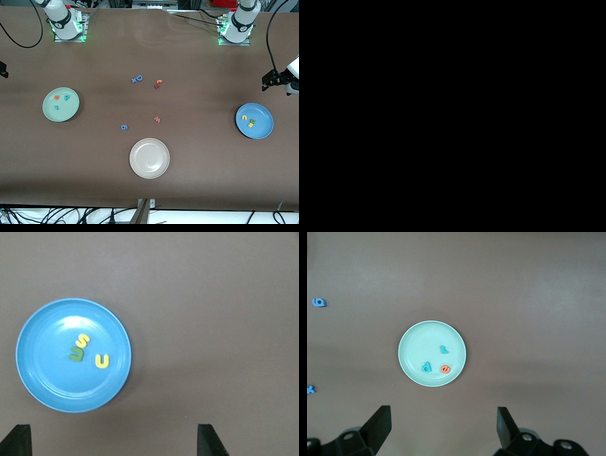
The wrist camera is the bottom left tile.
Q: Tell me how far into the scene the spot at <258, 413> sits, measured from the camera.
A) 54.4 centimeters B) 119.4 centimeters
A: A
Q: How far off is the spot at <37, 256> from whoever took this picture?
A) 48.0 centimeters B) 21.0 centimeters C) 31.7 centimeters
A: A
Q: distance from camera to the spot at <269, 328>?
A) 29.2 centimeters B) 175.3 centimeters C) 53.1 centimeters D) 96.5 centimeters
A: C
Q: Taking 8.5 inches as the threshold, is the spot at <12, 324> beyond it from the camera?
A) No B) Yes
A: B
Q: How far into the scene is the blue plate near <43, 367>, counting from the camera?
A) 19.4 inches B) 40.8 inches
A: A
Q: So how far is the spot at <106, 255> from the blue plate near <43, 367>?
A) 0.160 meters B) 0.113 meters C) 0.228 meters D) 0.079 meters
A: C
